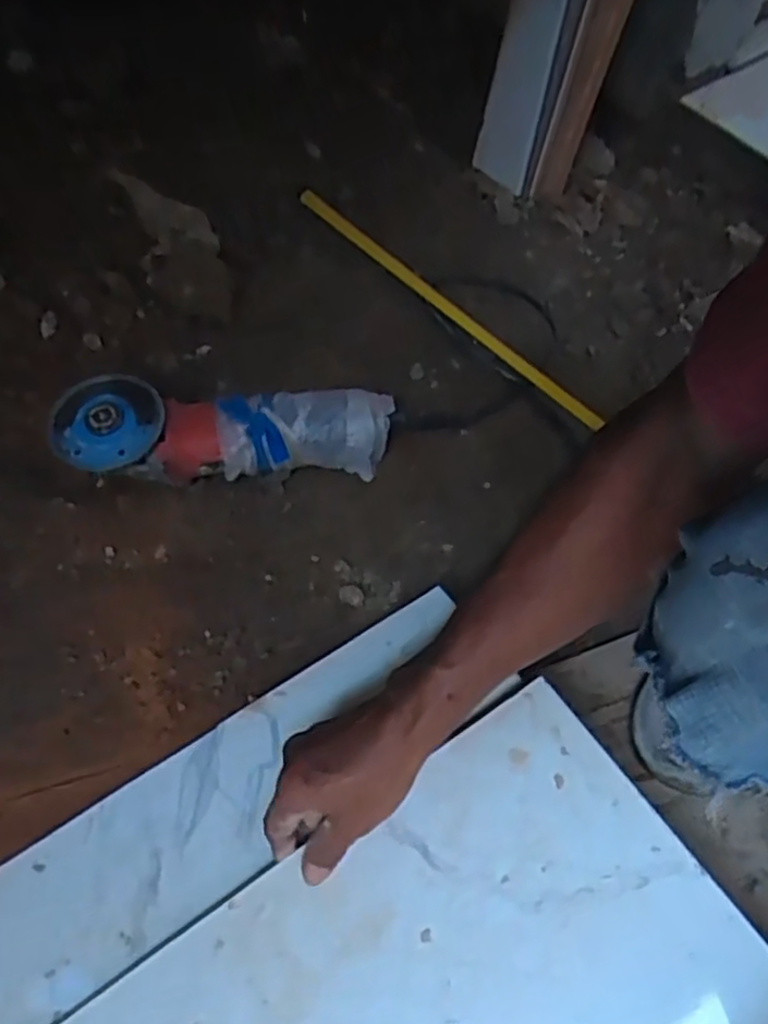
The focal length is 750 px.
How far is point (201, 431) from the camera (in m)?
0.620
